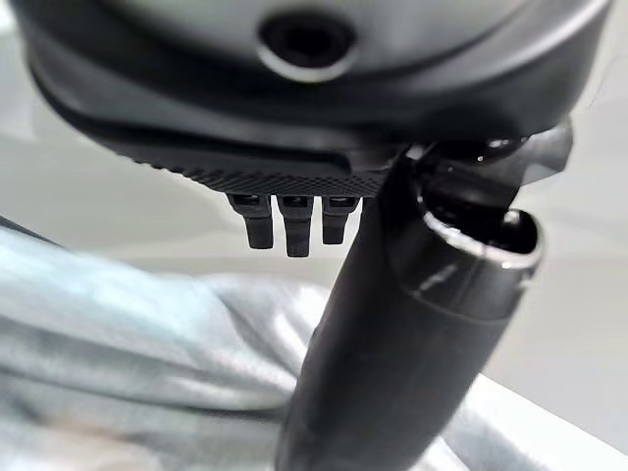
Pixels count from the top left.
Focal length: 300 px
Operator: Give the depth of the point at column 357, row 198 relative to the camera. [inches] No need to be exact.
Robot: Around 5 inches
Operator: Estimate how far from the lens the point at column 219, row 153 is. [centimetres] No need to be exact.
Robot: Around 6 centimetres
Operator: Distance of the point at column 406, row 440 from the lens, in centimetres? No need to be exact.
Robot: Around 8 centimetres
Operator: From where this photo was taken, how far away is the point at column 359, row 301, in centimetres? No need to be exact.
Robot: Around 7 centimetres
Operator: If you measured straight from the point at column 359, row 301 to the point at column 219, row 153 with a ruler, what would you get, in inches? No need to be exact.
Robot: Around 2 inches
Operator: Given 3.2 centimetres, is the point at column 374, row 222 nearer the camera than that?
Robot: No
